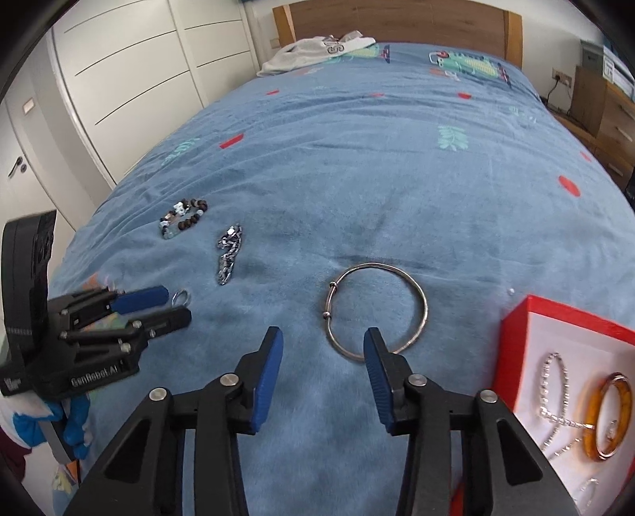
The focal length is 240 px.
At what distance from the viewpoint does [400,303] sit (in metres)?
0.153

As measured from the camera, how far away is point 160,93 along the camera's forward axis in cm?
76.9

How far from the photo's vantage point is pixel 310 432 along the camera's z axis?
117 millimetres

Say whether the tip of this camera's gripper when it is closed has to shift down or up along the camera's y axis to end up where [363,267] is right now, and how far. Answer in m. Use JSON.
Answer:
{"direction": "up", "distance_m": 0.039}

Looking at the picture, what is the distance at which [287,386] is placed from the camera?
0.445 ft

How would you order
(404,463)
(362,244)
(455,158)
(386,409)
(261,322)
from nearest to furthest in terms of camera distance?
(386,409), (404,463), (261,322), (362,244), (455,158)

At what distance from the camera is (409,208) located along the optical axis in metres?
0.199

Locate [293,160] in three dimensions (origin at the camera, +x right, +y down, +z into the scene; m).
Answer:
(-0.035, -0.132, 0.271)

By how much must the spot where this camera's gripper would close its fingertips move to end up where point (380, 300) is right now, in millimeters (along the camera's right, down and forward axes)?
(36, -17, 28)

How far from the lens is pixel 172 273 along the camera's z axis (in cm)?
20.7

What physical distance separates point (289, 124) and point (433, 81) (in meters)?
0.530

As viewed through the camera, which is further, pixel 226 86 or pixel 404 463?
pixel 226 86

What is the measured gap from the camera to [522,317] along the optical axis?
10.1cm

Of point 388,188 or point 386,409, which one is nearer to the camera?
point 386,409

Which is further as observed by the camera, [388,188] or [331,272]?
[388,188]

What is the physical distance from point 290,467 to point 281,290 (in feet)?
0.399

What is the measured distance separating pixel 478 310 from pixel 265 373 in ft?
0.446

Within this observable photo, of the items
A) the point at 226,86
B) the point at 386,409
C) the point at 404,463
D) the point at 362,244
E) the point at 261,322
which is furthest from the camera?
the point at 226,86

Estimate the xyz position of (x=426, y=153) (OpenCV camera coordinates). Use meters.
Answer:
(0.125, -0.141, 0.252)

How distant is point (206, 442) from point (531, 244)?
0.252 meters

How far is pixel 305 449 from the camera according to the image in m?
0.111

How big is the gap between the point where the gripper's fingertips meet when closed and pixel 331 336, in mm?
20

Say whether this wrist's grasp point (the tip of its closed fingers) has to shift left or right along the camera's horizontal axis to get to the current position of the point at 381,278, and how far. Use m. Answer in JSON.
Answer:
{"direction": "right", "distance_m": 0.039}

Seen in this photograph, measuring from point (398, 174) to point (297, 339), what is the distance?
7.40 inches

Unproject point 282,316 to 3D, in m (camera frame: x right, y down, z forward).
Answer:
(-0.028, 0.032, 0.164)

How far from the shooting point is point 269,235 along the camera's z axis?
20.8 centimetres
